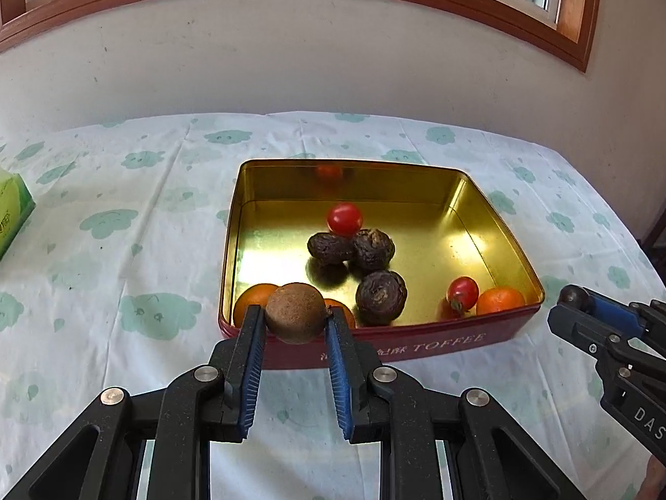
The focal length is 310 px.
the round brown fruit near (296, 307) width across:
2cm
